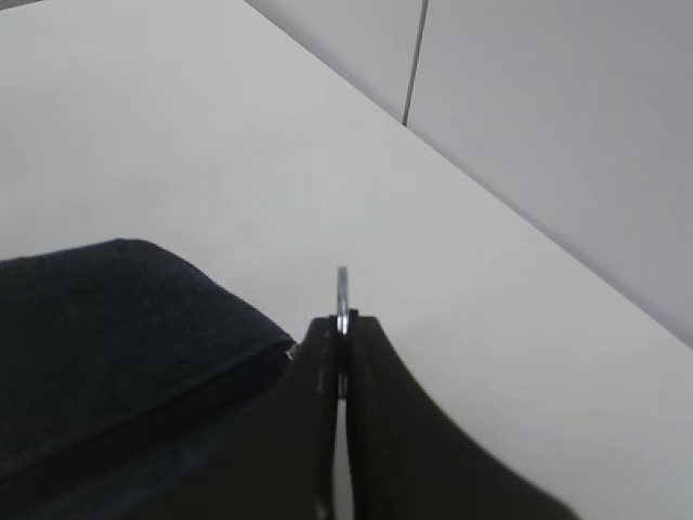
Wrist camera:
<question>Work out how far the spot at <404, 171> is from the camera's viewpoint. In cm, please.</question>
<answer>It's roughly 46.7 cm from the lens.</answer>
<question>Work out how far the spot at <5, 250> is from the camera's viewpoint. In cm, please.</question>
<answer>It's roughly 38.4 cm from the lens.</answer>
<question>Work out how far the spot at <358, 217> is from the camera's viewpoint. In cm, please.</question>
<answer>It's roughly 42.5 cm from the lens.</answer>
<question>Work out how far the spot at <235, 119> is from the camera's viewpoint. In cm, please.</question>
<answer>It's roughly 50.8 cm from the lens.</answer>
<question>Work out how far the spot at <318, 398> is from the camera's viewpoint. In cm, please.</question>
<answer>It's roughly 8.3 cm from the lens.</answer>
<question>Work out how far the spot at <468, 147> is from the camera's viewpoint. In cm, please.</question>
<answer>It's roughly 45.8 cm from the lens.</answer>
